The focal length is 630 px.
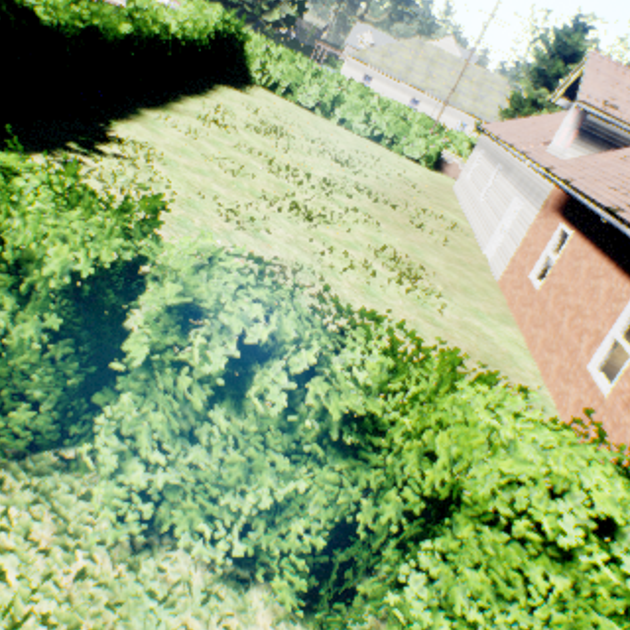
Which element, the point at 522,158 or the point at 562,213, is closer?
the point at 562,213

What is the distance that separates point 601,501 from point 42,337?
420 cm

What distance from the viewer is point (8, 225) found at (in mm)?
4437

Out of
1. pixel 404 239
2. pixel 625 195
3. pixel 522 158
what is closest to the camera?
pixel 625 195

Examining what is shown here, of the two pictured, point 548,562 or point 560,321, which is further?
point 560,321

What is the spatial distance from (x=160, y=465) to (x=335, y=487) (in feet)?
4.41

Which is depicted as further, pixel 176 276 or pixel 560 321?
pixel 560 321

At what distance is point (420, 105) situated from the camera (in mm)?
57445

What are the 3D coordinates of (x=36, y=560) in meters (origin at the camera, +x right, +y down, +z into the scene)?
(-1.97, 1.67, 4.80)

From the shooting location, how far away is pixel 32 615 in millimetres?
4457

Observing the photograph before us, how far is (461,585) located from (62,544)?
2.94 m

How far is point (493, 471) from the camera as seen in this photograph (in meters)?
4.71

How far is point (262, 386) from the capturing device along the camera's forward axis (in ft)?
15.1

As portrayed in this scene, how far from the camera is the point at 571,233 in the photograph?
47.2 feet

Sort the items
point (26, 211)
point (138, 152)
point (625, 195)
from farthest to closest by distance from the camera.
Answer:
1. point (138, 152)
2. point (625, 195)
3. point (26, 211)

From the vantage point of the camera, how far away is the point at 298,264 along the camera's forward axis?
12189mm

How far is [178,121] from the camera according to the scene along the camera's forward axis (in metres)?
18.2

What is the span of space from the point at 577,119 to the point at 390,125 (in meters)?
16.3

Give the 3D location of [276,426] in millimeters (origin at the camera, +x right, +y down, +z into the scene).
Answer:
(-272, 735, 4634)

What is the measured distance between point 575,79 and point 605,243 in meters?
8.40

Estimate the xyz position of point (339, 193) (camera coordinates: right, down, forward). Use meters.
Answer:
(0.76, -3.86, 19.08)

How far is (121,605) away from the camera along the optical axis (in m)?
4.84

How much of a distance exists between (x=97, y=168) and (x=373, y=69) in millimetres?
50433
